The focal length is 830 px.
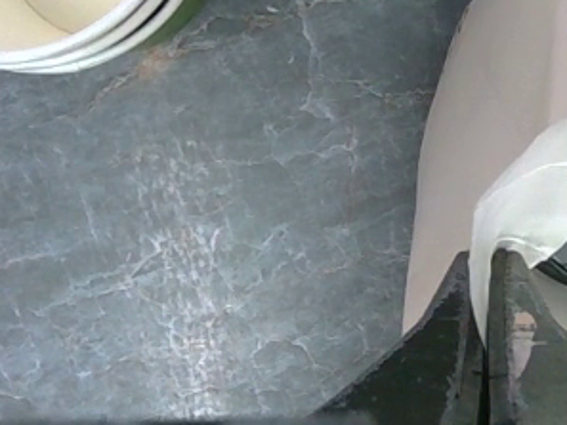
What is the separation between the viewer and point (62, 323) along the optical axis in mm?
368

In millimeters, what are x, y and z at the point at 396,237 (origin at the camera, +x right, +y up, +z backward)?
(49, -11, -356)

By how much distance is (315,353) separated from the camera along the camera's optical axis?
36.5 cm

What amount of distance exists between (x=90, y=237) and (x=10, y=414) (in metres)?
0.078

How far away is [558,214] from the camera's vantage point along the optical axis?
135 millimetres

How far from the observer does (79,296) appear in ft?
1.203

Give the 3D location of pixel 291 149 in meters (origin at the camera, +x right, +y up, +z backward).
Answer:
(0.005, 0.026, -0.353)

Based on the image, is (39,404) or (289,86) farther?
(39,404)

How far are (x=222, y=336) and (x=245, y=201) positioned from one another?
5.8 centimetres

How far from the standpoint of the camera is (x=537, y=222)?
13.6 cm

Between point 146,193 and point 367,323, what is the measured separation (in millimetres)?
106

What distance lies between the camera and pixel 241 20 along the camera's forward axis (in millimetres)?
348

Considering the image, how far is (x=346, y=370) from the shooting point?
365 millimetres

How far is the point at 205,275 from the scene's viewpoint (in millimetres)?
363

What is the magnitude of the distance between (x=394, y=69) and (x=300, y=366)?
0.436 ft

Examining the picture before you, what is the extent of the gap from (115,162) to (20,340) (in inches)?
3.17

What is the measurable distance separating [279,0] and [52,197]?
0.391ft

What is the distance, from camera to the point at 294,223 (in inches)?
14.08

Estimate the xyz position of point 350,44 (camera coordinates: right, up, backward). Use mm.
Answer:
(28, 70, -346)
